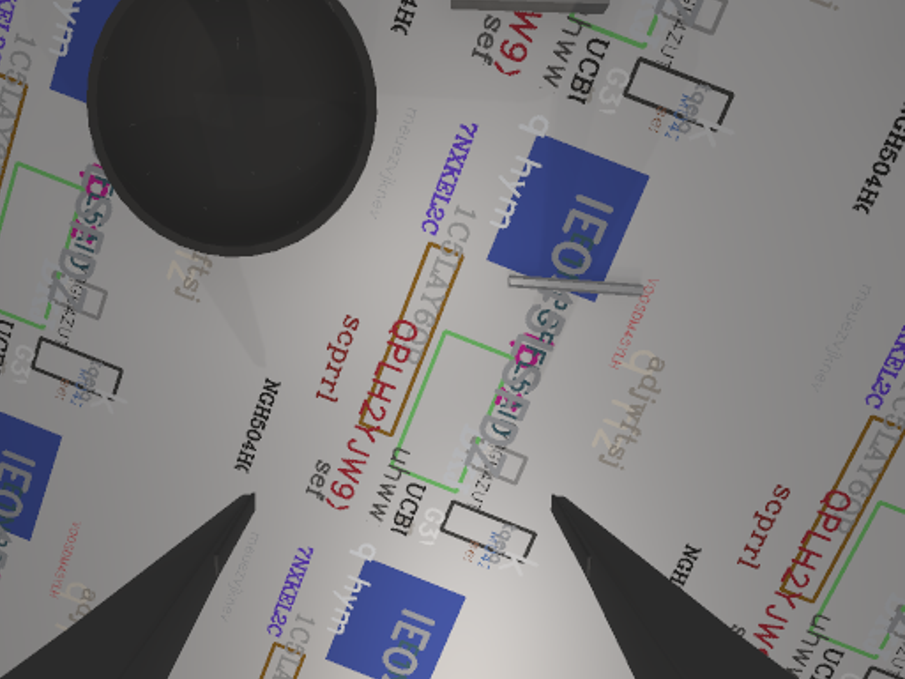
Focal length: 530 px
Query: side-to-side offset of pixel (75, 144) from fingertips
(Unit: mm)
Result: 113 mm to the left
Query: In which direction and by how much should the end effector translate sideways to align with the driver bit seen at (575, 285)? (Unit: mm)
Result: 57 mm to the right
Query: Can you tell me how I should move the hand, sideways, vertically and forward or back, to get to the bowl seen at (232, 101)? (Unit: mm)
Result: 56 mm to the left, 117 mm up and 47 mm forward
